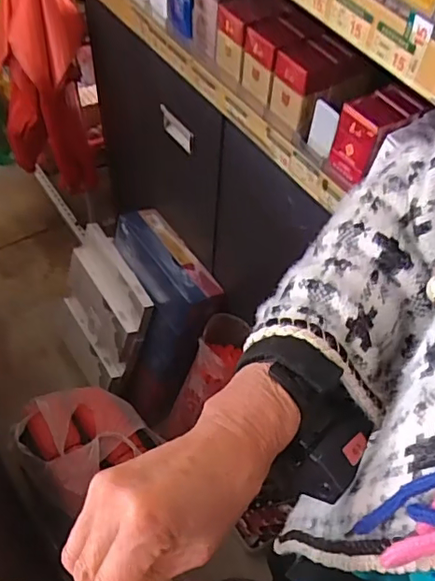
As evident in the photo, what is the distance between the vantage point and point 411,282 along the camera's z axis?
331 millimetres

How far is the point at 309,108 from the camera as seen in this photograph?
0.758 meters

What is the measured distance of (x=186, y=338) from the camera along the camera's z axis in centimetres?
111.2

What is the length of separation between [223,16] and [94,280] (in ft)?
1.971

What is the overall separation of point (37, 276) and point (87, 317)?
465 mm

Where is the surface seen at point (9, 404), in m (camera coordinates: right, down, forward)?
(-0.559, 0.317, 1.343)

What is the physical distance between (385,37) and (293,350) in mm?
420

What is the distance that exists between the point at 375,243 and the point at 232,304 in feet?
2.521

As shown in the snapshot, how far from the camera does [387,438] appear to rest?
27.4 cm

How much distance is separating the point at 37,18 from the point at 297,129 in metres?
0.537

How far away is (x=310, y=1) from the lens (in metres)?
0.677

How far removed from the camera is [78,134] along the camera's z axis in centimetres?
134.3

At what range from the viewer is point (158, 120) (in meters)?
1.080

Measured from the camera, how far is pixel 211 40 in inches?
33.99

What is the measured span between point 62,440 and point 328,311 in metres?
0.890

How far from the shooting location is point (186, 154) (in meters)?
1.043

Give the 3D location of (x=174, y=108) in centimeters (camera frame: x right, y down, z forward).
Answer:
(-7.9, -27.7, 100.5)

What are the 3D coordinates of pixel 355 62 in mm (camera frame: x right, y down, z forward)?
(161, -250, 750)
